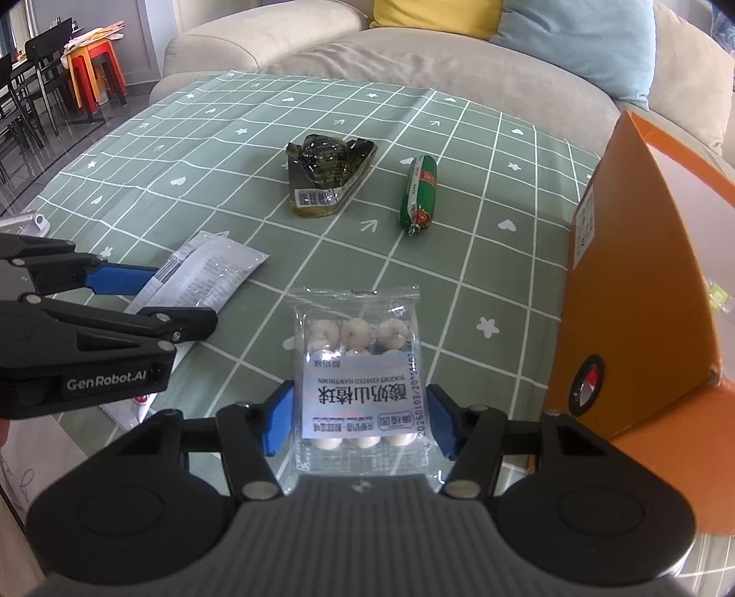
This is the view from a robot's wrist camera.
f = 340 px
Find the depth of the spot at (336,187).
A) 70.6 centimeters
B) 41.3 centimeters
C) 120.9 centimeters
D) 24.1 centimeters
D)
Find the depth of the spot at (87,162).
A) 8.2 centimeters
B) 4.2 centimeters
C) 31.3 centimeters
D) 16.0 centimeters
C)
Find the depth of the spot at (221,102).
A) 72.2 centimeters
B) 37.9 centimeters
B)
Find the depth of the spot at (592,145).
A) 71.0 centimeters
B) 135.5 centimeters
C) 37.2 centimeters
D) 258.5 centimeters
C)
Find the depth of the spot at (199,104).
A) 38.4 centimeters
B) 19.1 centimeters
A)
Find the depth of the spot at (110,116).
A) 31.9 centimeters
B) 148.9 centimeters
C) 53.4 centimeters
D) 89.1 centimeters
B)
